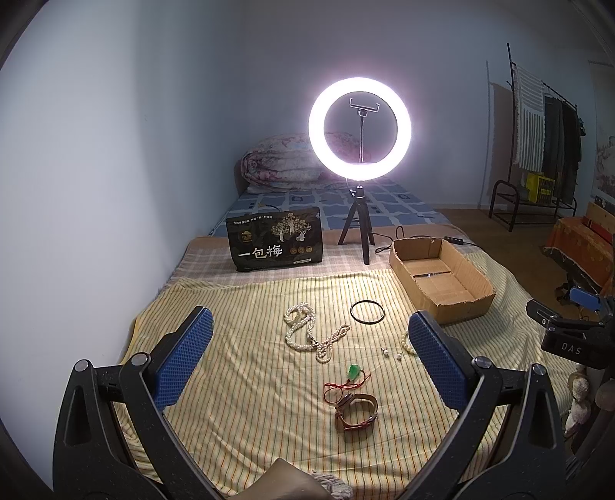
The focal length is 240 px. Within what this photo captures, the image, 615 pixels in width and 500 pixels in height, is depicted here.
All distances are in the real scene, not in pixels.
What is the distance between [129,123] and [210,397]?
0.578m

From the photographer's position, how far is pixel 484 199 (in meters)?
1.911

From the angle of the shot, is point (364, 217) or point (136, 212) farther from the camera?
point (364, 217)

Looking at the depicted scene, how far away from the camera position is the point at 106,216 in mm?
337

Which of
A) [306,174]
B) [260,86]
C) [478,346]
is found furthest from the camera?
[260,86]

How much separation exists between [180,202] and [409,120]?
701 mm

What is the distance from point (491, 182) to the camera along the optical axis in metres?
1.819

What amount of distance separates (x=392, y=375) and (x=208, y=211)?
2.826ft

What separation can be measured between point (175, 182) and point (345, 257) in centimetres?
55.4

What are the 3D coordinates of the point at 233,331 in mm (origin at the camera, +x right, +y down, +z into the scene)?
(-140, 167, 410)

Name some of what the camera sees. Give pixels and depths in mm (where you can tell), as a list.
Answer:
- tripod (359, 131)
- black printed bag (275, 242): 591 mm
- red cord (349, 386)
- pearl necklace (308, 335)
- yellow striped cloth (238, 385): 310 mm
- brown leather watch (356, 412): 268 mm

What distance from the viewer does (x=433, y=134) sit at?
165.4 cm

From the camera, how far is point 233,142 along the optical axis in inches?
48.96

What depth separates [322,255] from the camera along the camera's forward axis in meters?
0.664

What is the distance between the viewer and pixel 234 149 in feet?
4.112

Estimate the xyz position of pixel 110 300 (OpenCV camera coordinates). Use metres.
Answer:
(-0.386, 0.113, 0.333)

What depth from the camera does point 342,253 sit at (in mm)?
665

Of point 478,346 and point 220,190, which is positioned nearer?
point 478,346
